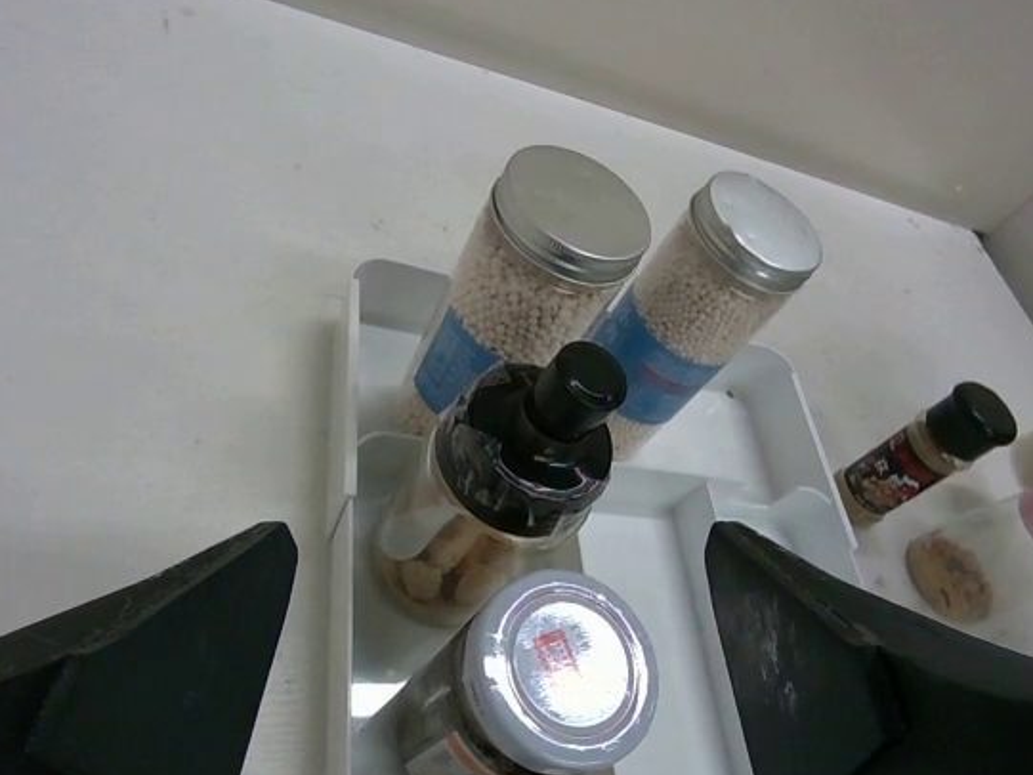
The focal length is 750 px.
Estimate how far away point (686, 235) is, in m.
0.308
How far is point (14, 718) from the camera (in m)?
0.069
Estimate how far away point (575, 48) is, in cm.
61.0
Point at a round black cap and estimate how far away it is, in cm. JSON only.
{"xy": [969, 422], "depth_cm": 38.9}
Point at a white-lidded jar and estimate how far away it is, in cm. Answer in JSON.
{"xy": [537, 699], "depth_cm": 21.3}
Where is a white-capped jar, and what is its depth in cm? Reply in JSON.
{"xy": [558, 237], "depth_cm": 24.5}
